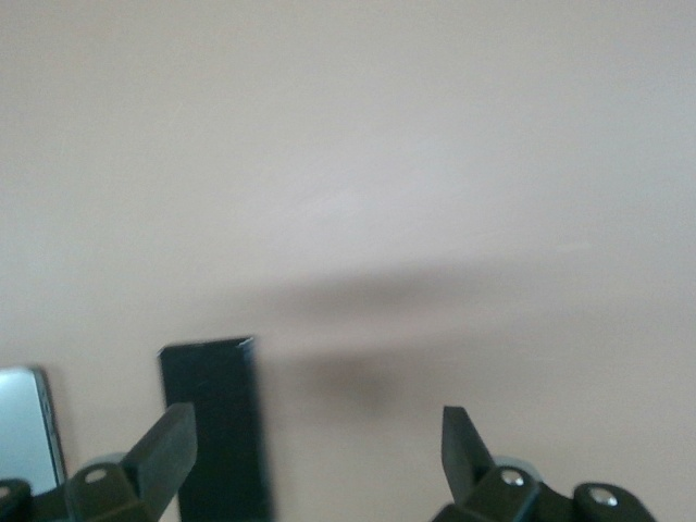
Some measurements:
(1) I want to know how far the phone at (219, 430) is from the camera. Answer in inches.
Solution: 12.4
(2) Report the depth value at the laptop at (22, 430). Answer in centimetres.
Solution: 31.4
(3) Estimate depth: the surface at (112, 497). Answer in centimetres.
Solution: 9.8
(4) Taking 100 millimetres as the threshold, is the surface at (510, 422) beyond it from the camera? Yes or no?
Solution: yes
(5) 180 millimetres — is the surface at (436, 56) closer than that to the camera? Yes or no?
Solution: no
